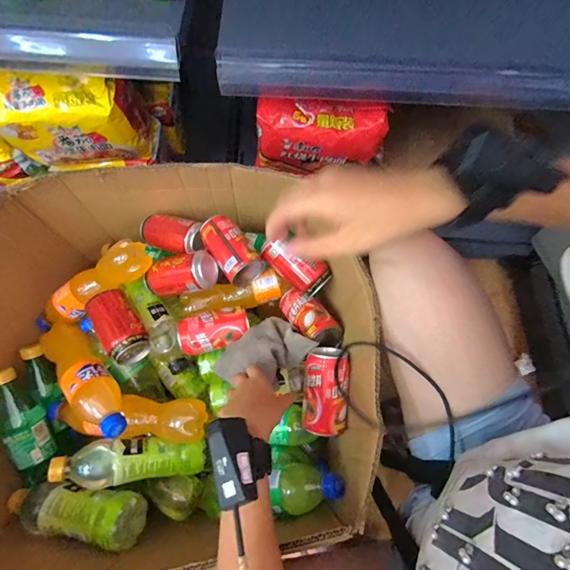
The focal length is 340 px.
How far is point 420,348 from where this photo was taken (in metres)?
0.42

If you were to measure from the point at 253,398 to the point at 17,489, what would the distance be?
0.41 meters

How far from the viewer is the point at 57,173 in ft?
1.64

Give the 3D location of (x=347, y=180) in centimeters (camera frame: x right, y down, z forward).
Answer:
(5.1, -8.5, 27.7)

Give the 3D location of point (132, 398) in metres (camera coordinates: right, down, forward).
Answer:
(-0.233, 0.173, 0.518)

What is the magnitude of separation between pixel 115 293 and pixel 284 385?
31.0 cm

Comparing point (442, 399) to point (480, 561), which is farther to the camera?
point (442, 399)

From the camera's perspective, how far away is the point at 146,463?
49.3 centimetres

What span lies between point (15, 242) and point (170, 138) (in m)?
0.39

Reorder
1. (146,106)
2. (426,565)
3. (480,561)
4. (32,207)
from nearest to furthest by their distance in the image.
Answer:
(480,561) < (426,565) < (32,207) < (146,106)

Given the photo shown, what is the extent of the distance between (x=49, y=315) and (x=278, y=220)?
526 mm

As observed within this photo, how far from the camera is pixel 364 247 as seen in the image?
0.868 feet

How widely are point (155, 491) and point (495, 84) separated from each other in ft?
2.47

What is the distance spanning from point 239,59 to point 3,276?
477mm

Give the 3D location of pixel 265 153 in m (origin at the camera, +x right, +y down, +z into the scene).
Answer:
(-0.032, -0.221, 0.574)

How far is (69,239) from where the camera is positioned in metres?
0.65

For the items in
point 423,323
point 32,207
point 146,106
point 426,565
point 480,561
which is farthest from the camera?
point 146,106

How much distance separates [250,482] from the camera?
28.7cm

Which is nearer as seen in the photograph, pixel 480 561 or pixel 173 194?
pixel 480 561

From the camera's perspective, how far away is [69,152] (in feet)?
1.91

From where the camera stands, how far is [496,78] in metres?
0.44

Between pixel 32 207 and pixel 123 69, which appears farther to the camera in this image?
pixel 32 207

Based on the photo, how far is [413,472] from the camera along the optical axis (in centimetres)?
50.9
